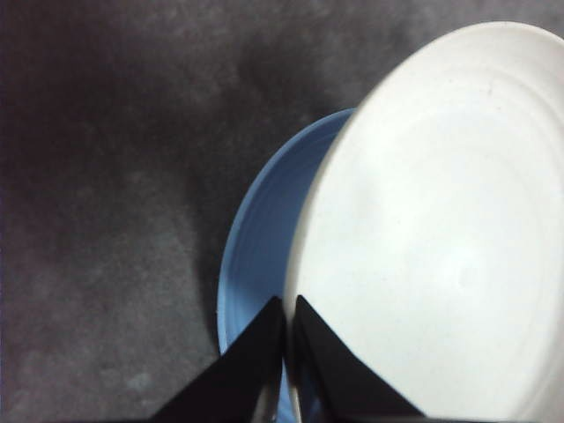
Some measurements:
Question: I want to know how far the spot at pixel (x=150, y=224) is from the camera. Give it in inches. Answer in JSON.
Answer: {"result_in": 7.2}

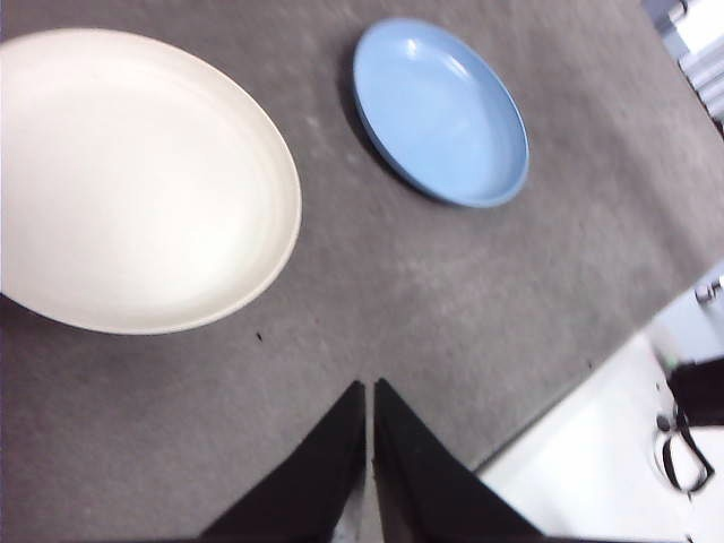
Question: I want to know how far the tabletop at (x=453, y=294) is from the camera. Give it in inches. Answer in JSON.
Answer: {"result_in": 16.9}

